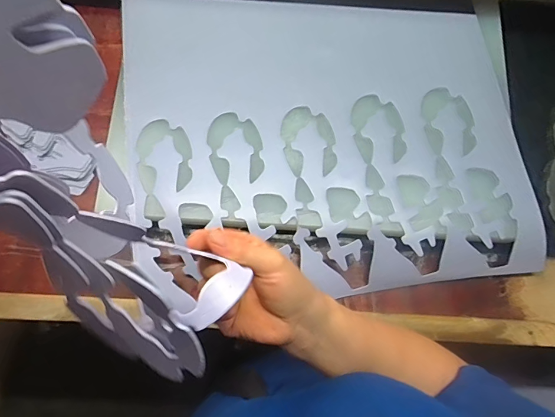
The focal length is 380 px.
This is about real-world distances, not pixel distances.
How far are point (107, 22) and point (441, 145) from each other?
0.58 meters

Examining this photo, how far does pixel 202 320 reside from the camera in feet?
0.78

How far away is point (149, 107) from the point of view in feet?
1.82

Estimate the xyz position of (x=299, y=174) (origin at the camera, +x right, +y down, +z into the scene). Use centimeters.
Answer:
(3.1, -4.8, 53.9)

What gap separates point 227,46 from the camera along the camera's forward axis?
0.61 metres

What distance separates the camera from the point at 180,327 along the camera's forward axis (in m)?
0.23

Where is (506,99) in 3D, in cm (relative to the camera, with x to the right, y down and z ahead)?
(35.0, -16.6, 58.1)

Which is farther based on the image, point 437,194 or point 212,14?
point 212,14

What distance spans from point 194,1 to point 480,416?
0.66 meters

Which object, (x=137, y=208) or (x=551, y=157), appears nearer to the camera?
(x=137, y=208)

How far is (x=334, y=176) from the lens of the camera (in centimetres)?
54.1

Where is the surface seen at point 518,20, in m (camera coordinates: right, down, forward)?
(0.377, -0.294, 0.597)

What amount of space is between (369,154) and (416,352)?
288 mm

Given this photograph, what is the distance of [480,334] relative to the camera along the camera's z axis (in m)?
0.51

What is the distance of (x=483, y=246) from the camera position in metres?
0.53

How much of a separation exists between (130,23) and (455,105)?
512mm

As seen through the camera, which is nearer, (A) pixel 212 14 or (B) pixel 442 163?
(B) pixel 442 163

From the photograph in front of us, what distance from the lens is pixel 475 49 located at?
59.6 cm

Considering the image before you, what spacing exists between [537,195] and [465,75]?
0.21 metres

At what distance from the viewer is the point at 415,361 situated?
1.153 feet

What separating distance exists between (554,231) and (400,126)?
264mm
